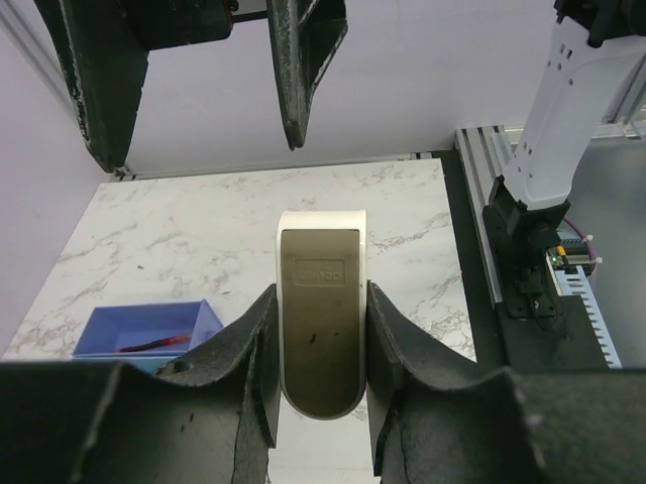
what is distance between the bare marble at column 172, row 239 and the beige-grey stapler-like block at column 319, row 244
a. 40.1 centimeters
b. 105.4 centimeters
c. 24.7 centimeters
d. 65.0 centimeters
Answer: d
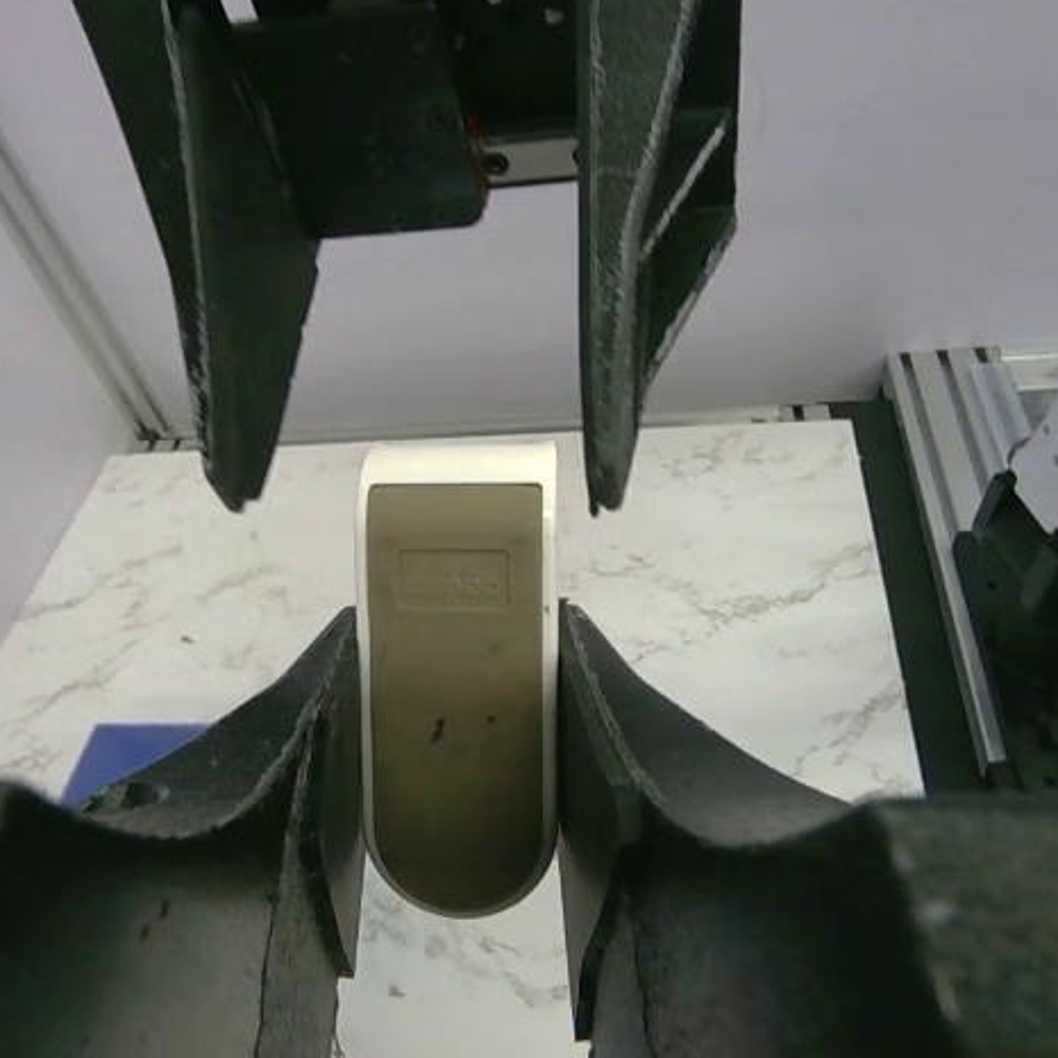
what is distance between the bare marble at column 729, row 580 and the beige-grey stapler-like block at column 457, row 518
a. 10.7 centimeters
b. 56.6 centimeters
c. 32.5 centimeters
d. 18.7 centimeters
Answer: b
